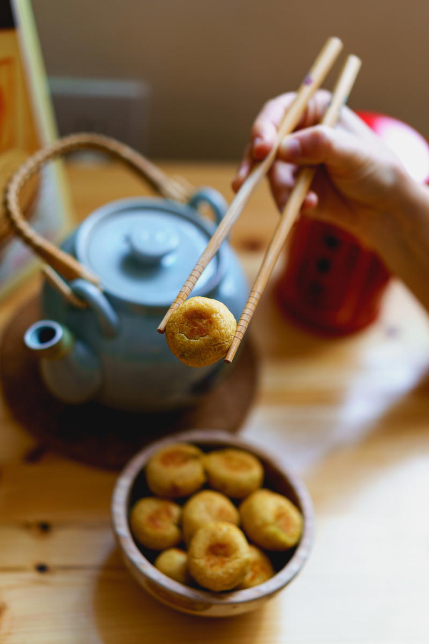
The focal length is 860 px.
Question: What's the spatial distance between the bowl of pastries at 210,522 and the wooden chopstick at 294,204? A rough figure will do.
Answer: They're about 21 centimetres apart.

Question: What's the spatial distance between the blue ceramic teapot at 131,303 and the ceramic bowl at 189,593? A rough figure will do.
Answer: They're about 20 centimetres apart.

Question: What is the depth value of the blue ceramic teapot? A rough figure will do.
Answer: About 60 centimetres from the camera.

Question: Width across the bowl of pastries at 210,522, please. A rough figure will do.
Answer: 13 centimetres or so.

